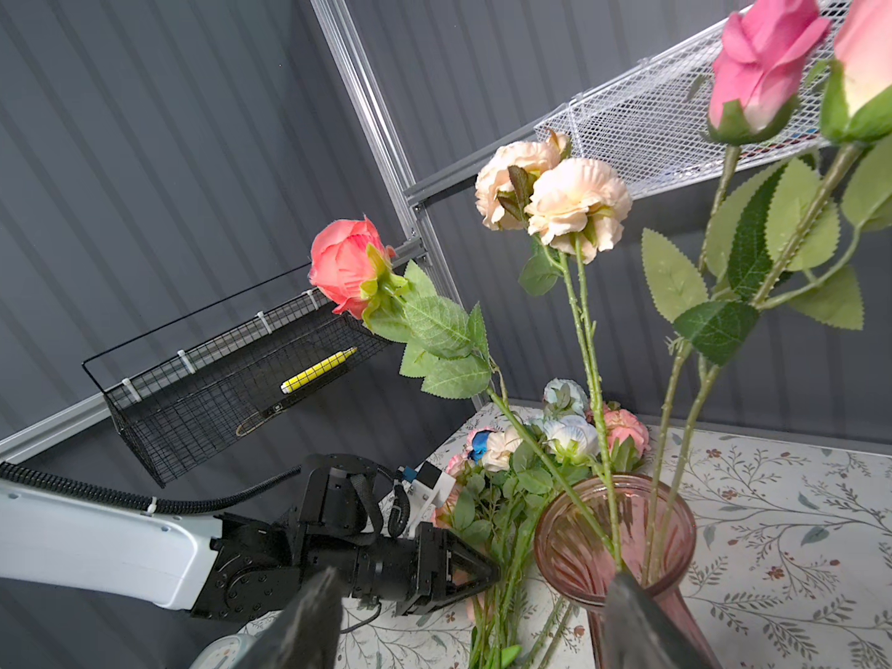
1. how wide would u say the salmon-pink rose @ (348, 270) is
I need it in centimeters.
5.5 centimeters
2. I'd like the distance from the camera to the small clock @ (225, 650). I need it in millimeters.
571 millimeters
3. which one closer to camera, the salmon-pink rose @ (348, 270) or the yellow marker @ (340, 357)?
the salmon-pink rose
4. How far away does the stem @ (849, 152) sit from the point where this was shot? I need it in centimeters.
17.2 centimeters
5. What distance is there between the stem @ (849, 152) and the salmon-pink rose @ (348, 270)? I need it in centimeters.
29.2 centimeters
